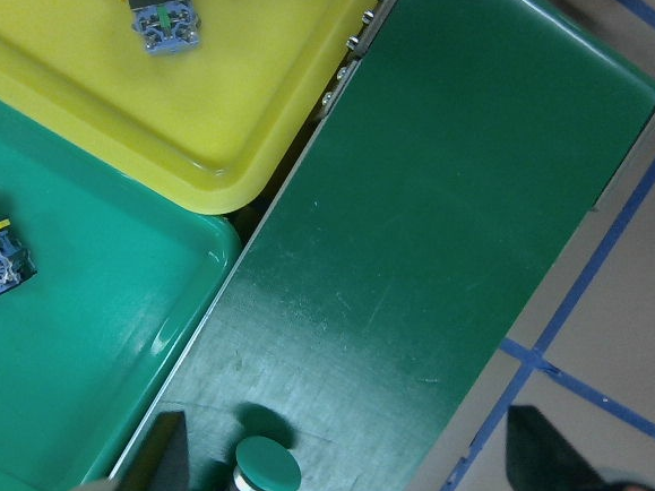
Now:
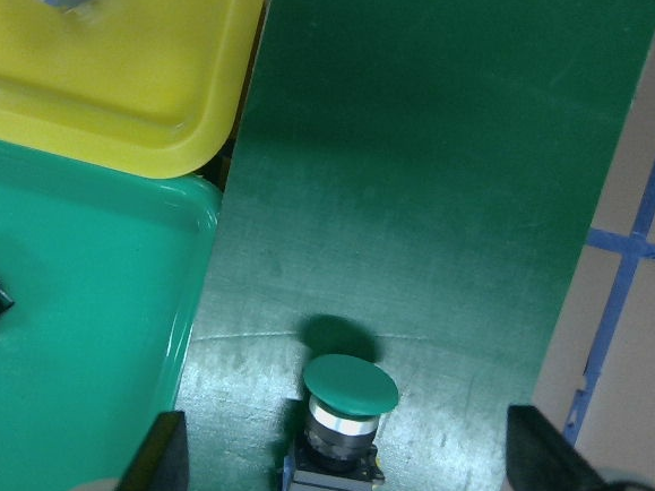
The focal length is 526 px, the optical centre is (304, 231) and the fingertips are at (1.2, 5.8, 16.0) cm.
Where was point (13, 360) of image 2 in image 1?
[20, 318]
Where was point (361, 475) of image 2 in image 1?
out of view
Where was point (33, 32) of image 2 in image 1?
[126, 65]
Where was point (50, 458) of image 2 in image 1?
[24, 407]
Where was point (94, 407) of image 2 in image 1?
[75, 376]
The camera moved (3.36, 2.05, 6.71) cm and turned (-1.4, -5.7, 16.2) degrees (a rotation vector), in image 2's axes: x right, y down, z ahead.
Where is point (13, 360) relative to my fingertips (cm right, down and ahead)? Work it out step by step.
Same point in image 1: (20, 318)
Lens distortion: small
Corrected for the turn = (20, 318) rotated by (1.4, 5.7, -16.2) degrees = (116, 366)
Shift in x = 116 − 13 = 103 px
Pixels from centre = 116 − 304 = -188 px
Depth = (focal length × move right − pixels from centre × move ahead) / shift = (526 × 3.36 − (-188) × 6.71) / 103 = (1767.36 − (-1261.48)) / 103 = 3028.84 / 103 = 29.4 cm
Right of the camera = (x − centre x) × depth / focal length = (13 − 304) × 29.4 / 526 = -16.3 cm
Down from the camera = (y − centre y) × depth / focal length = (360 − 231) × 29.4 / 526 = 7.2 cm
Offset = (right, down, depth) − fingertips = (-16.3, 7.2, 29.4) − (1.2, 5.8, 16.0) = (-17.5, 1.4, 13.4) cm
Would the fingertips close on that exact spot? no
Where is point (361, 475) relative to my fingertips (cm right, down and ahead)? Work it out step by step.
Same point in image 1: out of view, so can't triangulate
Estimated depth ≈ 21.4 cm
Right of the camera = (x − centre x) × depth / focal length = (361 − 304) × 21.4 / 526 = 2.3 cm
Down from the camera = (y − centre y) × depth / focal length = (475 − 231) × 21.4 / 526 = 9.9 cm
Offset = (right, down, depth) − fingertips = (2.3, 9.9, 21.4) − (1.2, 5.8, 16.0) = (1.1, 4.1, 5.4) cm
Would the fingertips close on that exact spot? no
